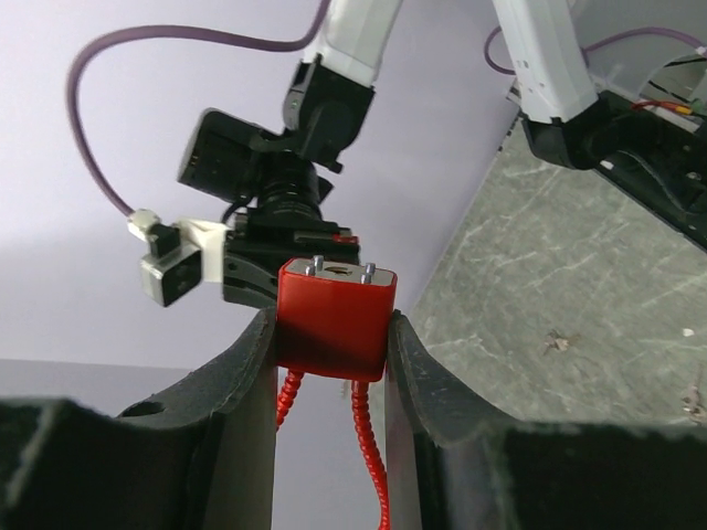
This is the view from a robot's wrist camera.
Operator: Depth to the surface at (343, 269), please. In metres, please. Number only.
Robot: 0.141
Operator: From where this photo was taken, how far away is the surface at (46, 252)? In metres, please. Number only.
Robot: 0.773
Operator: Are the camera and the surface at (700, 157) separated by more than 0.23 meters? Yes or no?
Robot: Yes
